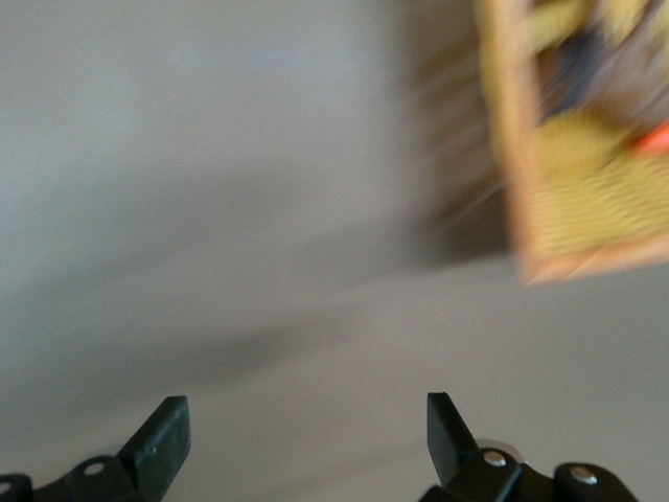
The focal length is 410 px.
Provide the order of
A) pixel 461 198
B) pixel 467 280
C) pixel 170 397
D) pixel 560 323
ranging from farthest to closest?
pixel 560 323 → pixel 467 280 → pixel 461 198 → pixel 170 397

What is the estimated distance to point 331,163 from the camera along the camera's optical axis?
0.23m

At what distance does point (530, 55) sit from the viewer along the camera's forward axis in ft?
0.72

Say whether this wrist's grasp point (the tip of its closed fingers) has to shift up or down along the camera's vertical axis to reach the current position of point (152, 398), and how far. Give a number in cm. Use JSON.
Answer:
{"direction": "down", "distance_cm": 3.7}

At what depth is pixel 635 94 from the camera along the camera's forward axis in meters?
0.22

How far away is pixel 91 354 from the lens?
0.822 ft

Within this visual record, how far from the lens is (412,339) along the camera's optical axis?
0.911ft

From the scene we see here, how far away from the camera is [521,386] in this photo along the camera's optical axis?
302 mm

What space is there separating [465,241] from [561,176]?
0.230ft

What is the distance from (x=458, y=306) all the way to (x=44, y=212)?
0.26 metres

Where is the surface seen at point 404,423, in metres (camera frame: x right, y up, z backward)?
(0.049, -0.125, -0.296)

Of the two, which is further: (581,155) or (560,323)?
(560,323)

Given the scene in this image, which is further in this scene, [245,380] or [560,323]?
[560,323]

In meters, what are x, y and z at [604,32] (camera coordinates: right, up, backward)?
(0.144, 0.118, -0.215)

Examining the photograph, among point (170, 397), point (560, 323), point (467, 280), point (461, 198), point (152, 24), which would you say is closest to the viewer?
point (170, 397)

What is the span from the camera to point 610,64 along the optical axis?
0.691 feet

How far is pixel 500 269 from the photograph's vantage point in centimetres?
27.0

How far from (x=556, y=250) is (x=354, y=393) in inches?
6.37

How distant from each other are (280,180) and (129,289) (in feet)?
0.37

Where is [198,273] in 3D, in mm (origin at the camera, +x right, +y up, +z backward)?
(-84, -13, -245)

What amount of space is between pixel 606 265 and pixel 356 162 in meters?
0.14

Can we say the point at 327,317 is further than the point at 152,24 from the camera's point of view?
Yes

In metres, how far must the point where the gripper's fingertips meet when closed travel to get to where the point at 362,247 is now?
0.11

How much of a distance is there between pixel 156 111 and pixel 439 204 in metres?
0.17

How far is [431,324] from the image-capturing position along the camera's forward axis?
27.6cm

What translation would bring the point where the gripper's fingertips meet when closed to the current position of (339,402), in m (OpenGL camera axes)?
(0.012, -0.045, -0.120)

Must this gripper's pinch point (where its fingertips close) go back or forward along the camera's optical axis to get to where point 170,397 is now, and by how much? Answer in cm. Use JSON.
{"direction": "back", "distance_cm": 2.0}
